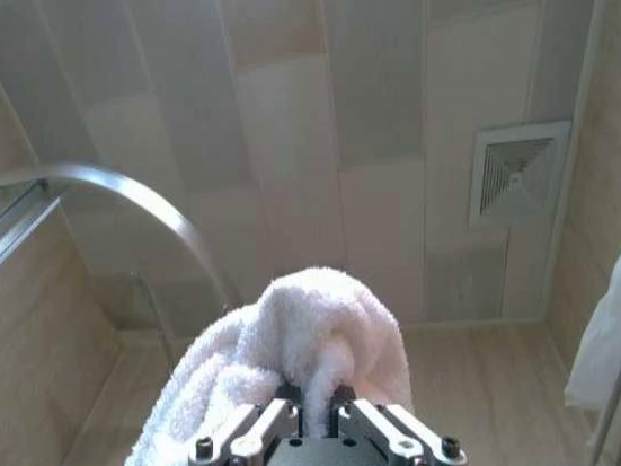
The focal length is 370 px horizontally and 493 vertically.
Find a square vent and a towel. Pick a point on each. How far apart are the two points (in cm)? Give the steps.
Square vent: at (519, 164), depth ≈ 120.8 cm
Towel: at (318, 333), depth ≈ 21.0 cm
Offset in the image plane ≈ 78.7 cm
Depth offset = 120.8 - 21.0 = 99.8 cm
Distance = √(offset in the image plane² + depth offset²) = √(78.7² + 99.8²) = 127.1 cm
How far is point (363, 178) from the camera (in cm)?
129.6
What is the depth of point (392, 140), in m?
1.227
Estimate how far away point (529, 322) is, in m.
1.478
